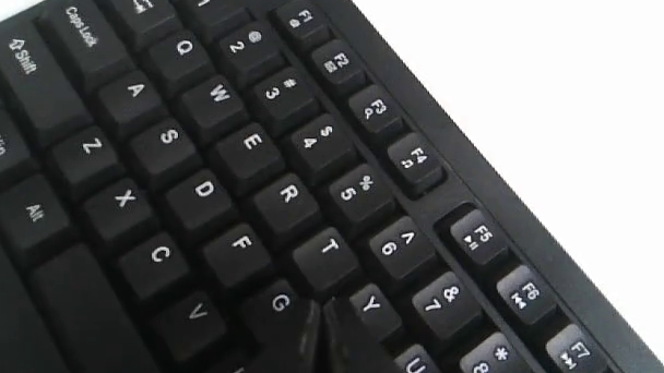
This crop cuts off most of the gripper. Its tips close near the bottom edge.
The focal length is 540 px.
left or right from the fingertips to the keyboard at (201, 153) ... Left.
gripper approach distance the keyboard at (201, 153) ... 0.050 meters.
